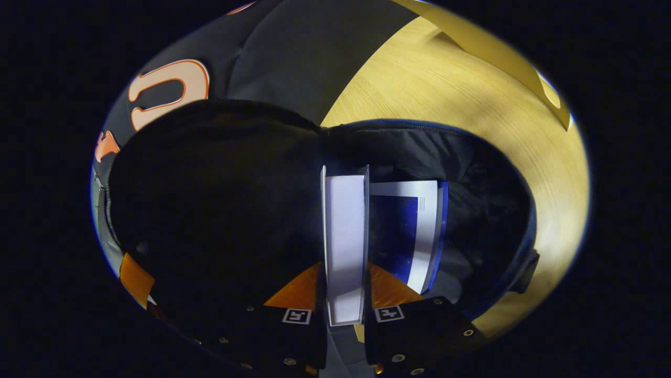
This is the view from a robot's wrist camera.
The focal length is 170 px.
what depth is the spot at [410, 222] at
183 millimetres
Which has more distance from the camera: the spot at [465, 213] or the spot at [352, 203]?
the spot at [465, 213]
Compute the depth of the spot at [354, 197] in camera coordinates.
126 millimetres
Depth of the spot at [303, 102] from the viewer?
423 millimetres
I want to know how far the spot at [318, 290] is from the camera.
98 millimetres
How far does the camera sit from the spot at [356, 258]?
126 millimetres
